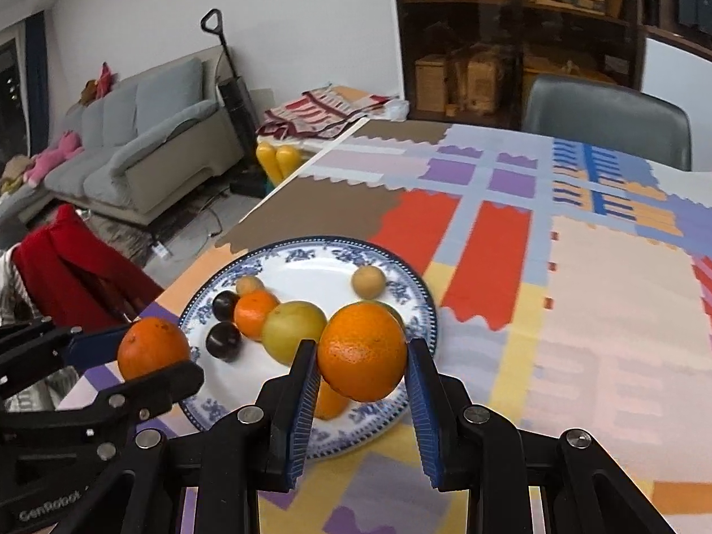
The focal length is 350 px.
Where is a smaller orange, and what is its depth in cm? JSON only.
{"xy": [251, 311], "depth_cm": 25.0}
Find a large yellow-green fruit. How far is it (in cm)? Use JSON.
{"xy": [295, 321], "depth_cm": 22.2}
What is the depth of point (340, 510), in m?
0.165
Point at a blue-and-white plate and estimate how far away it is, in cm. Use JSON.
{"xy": [314, 267], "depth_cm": 32.3}
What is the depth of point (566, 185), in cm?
39.9
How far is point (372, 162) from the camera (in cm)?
49.5
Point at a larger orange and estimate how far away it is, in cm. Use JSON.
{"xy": [361, 354], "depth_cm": 11.0}
